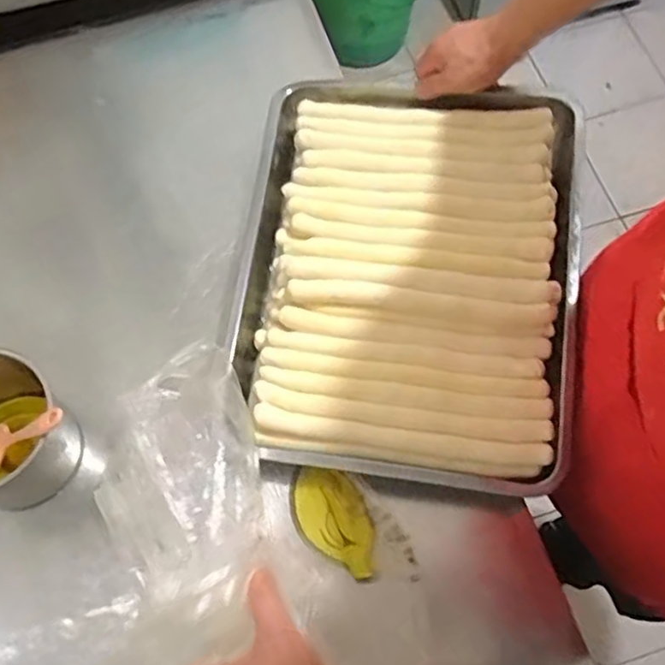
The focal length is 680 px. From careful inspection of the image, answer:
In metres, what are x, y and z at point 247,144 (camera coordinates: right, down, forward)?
(-0.117, -0.259, 0.959)

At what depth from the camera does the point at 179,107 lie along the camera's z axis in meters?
0.96

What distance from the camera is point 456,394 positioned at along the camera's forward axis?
25.39 inches

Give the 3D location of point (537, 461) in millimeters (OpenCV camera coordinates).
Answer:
(189, 119, 622)

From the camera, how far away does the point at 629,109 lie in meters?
1.85

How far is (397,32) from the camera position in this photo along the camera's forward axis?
1860mm

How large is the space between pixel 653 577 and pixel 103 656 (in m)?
0.58

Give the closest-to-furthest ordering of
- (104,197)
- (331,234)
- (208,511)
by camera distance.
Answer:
(208,511)
(331,234)
(104,197)

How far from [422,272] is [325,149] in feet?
0.58

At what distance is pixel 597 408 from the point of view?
586 millimetres

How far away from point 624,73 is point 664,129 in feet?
0.64

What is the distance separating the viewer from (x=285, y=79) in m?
0.99

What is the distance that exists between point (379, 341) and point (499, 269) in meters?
0.14

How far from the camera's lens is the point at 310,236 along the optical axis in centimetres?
71.1

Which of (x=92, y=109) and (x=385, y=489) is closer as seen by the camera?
(x=385, y=489)

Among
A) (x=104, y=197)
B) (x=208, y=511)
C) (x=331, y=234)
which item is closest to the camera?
(x=208, y=511)

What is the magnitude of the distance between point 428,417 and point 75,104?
649 mm

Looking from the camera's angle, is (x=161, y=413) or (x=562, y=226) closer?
(x=161, y=413)

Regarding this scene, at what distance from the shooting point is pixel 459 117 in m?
0.74

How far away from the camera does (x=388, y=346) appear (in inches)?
26.16

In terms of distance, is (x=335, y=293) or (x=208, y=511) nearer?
(x=208, y=511)

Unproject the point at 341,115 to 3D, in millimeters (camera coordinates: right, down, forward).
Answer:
(10, -234, 755)

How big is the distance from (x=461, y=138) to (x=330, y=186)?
0.482 ft
